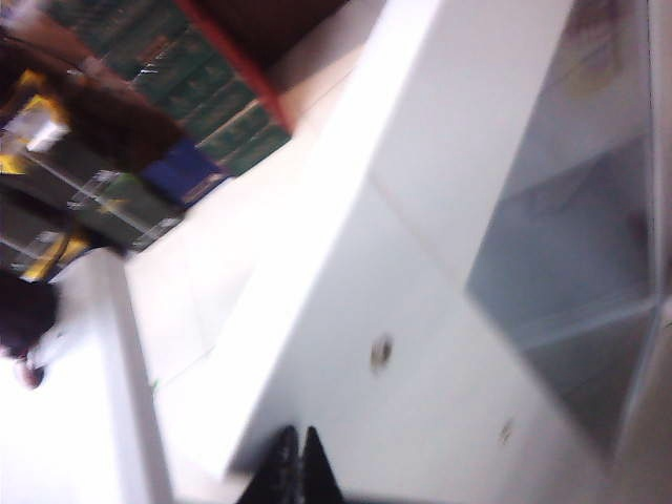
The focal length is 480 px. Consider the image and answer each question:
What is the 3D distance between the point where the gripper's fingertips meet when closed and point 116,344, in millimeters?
294

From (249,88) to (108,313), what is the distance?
3.497ft

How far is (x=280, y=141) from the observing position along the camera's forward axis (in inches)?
57.18

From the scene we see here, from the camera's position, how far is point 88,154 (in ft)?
4.378

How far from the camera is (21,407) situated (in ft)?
1.249

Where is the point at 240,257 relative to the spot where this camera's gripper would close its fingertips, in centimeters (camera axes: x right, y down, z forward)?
(-26.7, -1.7, 120.7)

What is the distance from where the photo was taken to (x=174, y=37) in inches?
46.18

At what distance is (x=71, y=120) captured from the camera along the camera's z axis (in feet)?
4.383

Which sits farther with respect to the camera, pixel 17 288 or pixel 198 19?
pixel 198 19

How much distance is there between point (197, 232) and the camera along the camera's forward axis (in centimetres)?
146.1

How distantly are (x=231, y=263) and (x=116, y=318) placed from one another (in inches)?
37.49

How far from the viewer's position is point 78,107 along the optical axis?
1403 millimetres

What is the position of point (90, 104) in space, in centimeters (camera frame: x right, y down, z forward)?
(-73.7, -42.9, 140.8)

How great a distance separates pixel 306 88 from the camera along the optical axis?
1.553m

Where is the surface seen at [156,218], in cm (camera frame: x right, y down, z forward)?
(-59.0, -10.1, 152.6)

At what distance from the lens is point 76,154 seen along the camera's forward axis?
1.324 m

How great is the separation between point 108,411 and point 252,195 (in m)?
1.147

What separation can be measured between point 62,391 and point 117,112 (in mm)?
1303

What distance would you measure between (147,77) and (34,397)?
1032mm

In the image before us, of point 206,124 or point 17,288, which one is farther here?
point 206,124

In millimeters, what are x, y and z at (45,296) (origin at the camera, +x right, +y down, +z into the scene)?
(-250, 39, 405)

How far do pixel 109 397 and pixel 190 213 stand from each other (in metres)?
1.284

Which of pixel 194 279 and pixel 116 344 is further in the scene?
pixel 194 279
